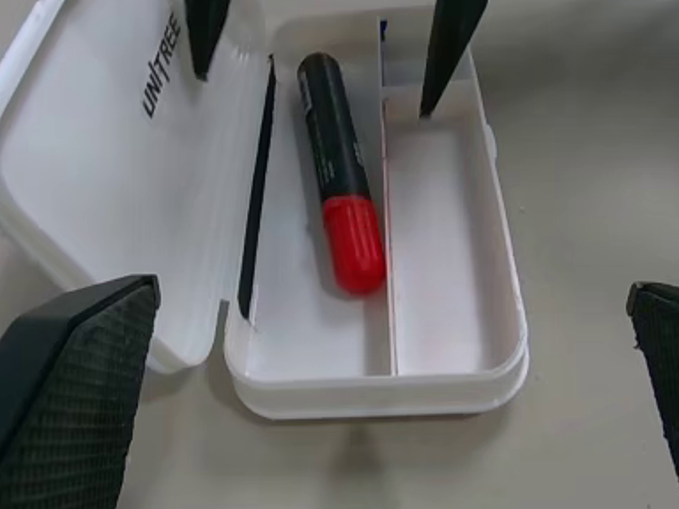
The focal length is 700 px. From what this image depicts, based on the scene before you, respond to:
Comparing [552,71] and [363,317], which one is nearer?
[363,317]

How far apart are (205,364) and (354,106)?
4.87 inches

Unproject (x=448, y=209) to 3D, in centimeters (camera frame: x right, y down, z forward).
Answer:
(3.8, -1.6, 24.7)

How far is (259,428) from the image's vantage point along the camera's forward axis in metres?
0.201

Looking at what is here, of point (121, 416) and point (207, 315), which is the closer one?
point (121, 416)

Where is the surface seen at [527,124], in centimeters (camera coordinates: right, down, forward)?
(7.4, -5.1, 27.3)

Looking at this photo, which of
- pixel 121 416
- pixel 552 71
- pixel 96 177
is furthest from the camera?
pixel 552 71

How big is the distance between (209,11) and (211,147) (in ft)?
0.143

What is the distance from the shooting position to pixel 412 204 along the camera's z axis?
0.823ft

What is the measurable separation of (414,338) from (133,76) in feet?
0.361

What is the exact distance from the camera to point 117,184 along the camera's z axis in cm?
17.4

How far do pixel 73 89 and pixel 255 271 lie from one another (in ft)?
0.282

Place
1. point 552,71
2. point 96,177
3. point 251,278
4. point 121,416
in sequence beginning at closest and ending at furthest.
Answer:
point 121,416 < point 96,177 < point 251,278 < point 552,71

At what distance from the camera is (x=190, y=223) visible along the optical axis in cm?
20.9

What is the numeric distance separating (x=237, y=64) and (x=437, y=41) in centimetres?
8.7

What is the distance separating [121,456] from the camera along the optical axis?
0.286ft

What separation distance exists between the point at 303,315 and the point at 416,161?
0.082 m

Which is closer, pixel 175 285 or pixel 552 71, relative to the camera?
pixel 175 285

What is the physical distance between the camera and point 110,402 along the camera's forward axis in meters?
0.083

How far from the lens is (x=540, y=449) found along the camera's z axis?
0.185m

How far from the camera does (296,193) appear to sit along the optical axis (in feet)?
0.837

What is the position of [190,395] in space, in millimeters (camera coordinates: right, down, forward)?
(-45, 43, 211)

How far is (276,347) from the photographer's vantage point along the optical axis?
0.694ft
